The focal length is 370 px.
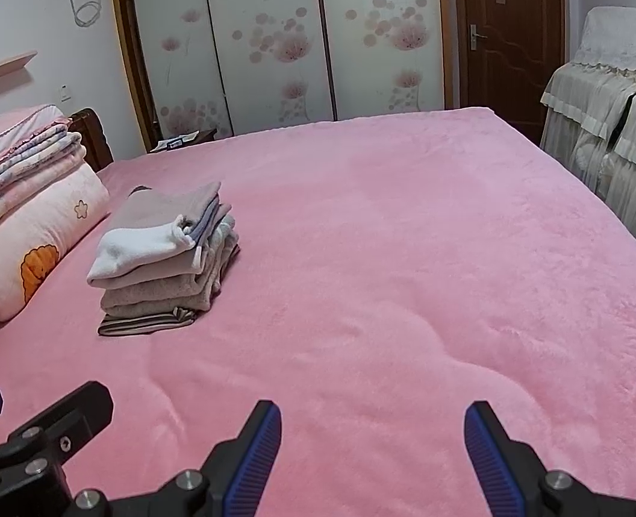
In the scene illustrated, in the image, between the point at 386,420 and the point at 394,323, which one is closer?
the point at 386,420

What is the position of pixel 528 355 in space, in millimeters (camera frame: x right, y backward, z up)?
(258, -389, -115)

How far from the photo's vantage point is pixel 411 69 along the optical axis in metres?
2.029

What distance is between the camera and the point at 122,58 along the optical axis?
2.101 metres

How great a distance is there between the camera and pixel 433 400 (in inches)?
14.82

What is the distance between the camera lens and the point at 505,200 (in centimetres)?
71.7

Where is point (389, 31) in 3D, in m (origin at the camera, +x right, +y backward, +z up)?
(0.372, -1.909, 1.400)

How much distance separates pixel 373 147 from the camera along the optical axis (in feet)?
3.879

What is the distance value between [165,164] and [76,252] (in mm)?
742

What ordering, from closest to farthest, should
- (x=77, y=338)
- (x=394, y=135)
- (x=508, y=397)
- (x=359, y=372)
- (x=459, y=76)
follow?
(x=508, y=397)
(x=359, y=372)
(x=77, y=338)
(x=394, y=135)
(x=459, y=76)

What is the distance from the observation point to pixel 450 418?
35.1cm

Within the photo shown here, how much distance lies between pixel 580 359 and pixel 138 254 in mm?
664

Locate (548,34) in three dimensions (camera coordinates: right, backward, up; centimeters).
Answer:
(171.1, -213.5, 190.2)

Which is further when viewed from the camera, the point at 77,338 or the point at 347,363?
the point at 77,338

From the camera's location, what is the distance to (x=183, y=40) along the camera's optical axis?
6.819 ft

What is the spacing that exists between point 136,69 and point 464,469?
2.908 m

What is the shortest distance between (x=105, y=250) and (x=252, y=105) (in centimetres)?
198.1

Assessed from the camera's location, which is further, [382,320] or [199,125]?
[199,125]

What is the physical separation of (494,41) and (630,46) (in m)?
1.513

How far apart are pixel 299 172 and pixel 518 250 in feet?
2.316

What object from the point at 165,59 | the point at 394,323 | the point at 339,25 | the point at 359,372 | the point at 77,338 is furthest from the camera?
the point at 165,59

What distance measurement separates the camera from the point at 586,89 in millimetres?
1258

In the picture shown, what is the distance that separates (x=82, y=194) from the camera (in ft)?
3.421
